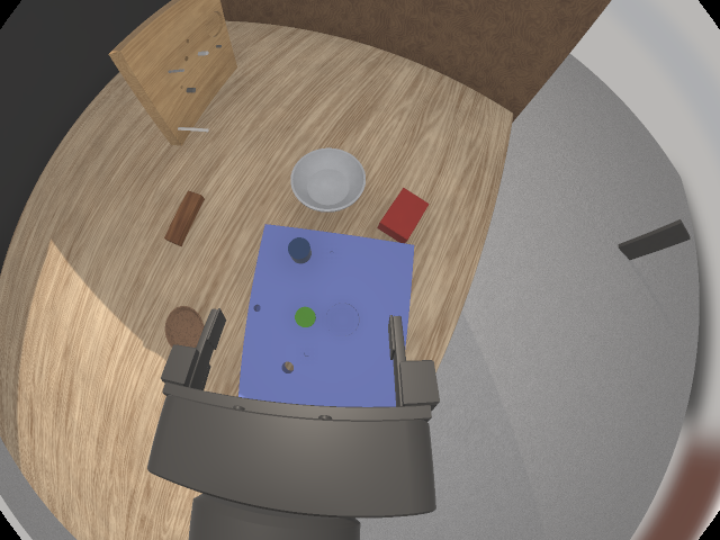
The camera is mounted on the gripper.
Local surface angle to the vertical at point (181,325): 90°
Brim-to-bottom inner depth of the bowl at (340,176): 2 cm
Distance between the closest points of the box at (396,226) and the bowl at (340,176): 4 cm
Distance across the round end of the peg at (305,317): 2 cm
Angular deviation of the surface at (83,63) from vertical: 0°
